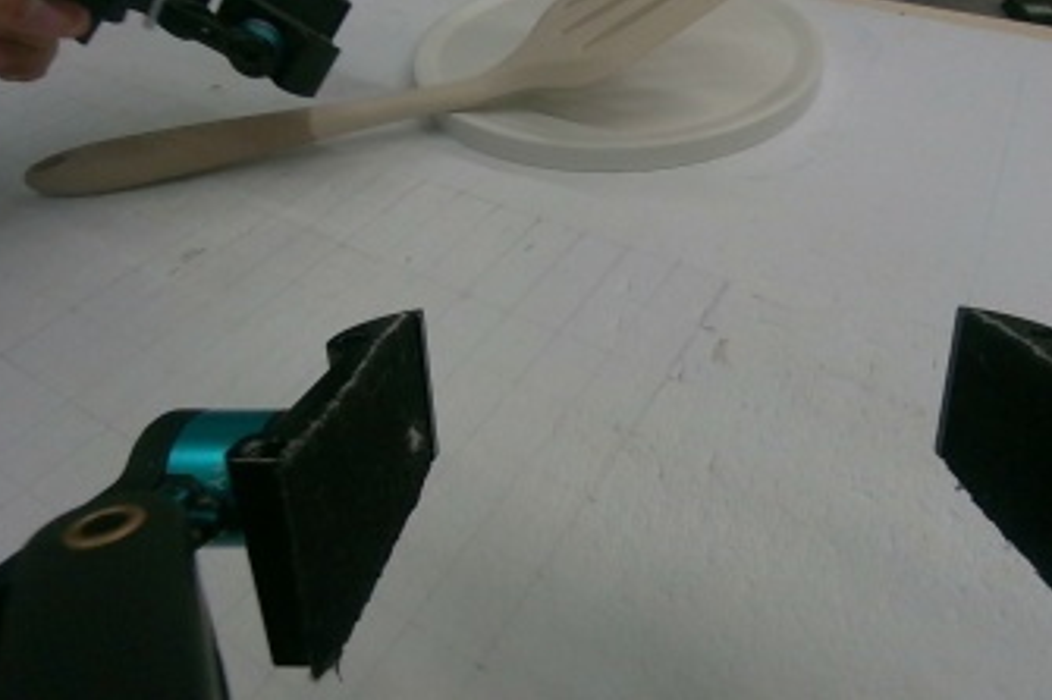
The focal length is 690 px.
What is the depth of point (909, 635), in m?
0.152
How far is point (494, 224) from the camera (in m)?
0.263
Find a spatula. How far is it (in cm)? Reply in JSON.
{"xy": [626, 7], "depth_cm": 28.1}
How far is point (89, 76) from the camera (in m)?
0.367
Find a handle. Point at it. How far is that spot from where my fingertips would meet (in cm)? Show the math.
Where the fingertips would meet: pixel (668, 362), depth ≈ 11.2 cm
Handle: pixel (127, 161), depth ≈ 27.9 cm
Ahead = object depth - fingertip depth = 27.9 - 11.2 = 16.7 cm
Right of the fingertips ≈ -21.0 cm
Down from the fingertips ≈ -7.3 cm
Distance = sqrt(ahead^2 + right^2 + down^2) = sqrt(16.7^2 + (-21.0)^2 + (-7.3)^2) = 27.8 cm
